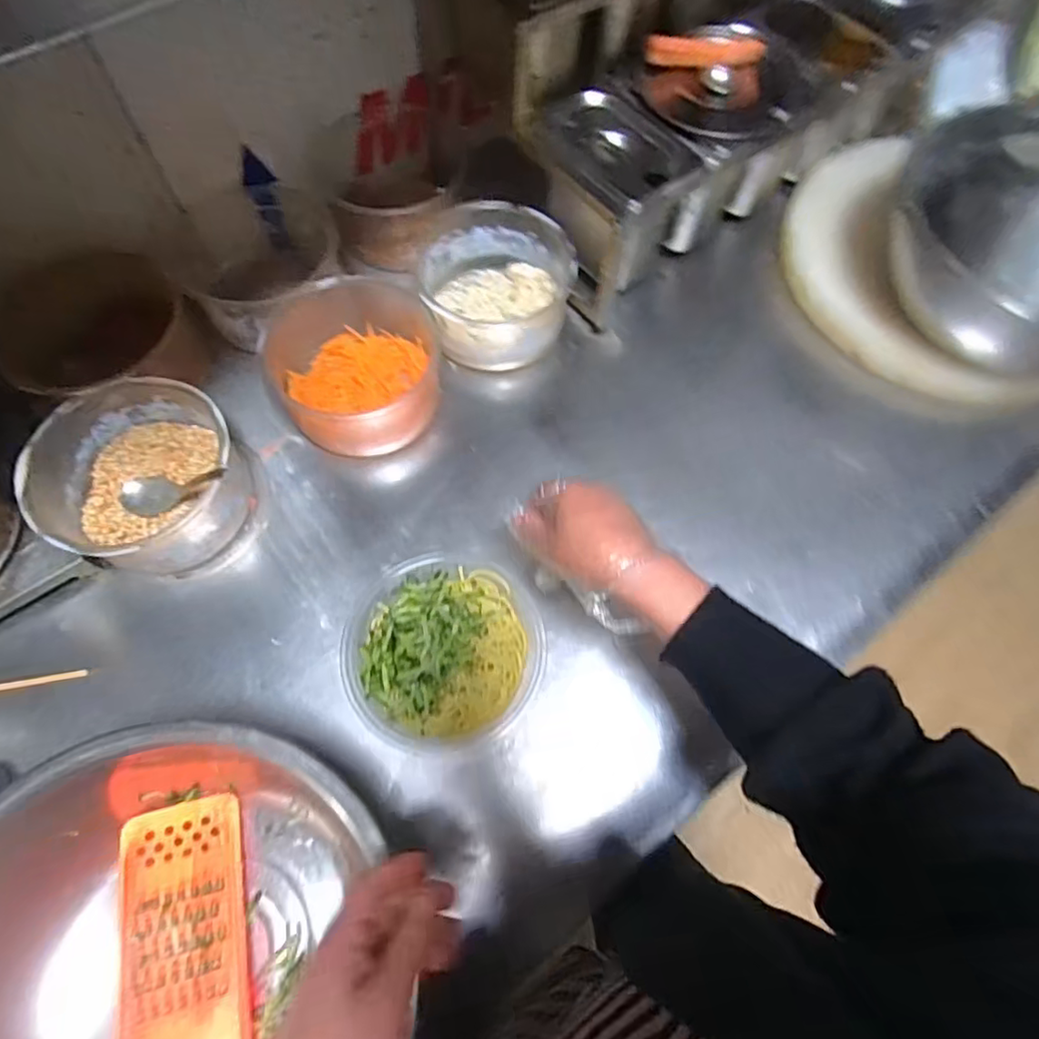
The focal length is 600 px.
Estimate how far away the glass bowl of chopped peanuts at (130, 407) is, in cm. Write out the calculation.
Edge pixels: (12, 475), (256, 475)
True size: about 23.4 cm
Apparent size = 256 - 12 = 244 px
Distance = focal length * true size / apparent size = 600 * 23.4 / 244 = 57.5 cm
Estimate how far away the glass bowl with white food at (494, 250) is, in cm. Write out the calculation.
Edge pixels: (497, 200), (497, 373)
True size: about 19.7 cm
Apparent size = 373 - 200 = 173 px
Distance = focal length * true size / apparent size = 600 * 19.7 / 173 = 68.3 cm
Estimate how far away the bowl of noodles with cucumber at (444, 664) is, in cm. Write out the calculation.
Edge pixels: (341, 652), (546, 652)
True size: about 18.1 cm
Apparent size = 546 - 341 = 205 px
Distance = focal length * true size / apparent size = 600 * 18.1 / 205 = 53.0 cm
